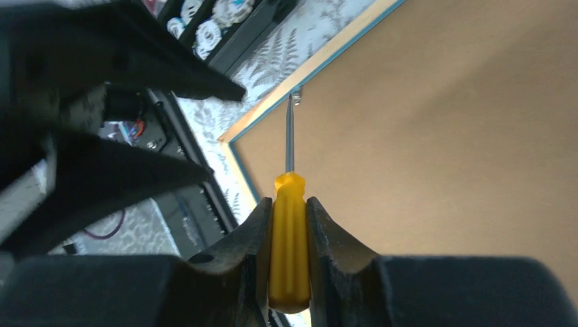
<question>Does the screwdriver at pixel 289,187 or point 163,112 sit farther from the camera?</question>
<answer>point 163,112</answer>
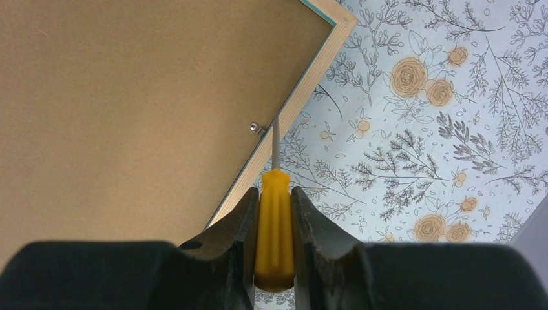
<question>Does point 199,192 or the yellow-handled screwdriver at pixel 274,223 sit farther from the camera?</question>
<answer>point 199,192</answer>
